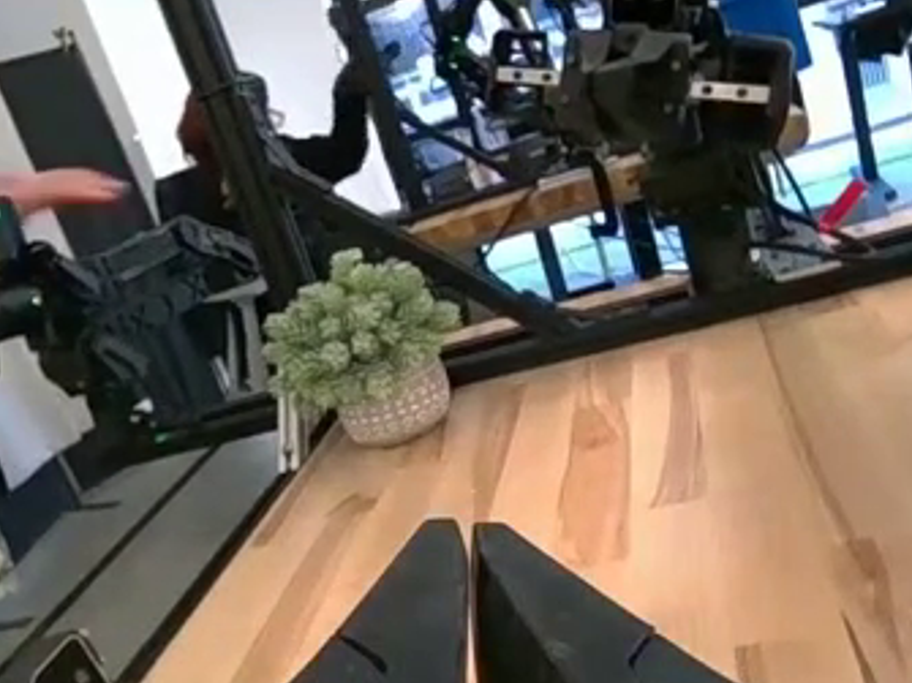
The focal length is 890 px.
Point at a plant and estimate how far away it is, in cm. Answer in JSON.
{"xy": [360, 330], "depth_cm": 65.4}
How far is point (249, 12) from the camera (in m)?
3.59
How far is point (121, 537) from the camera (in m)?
3.05
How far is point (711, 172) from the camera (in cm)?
66.8
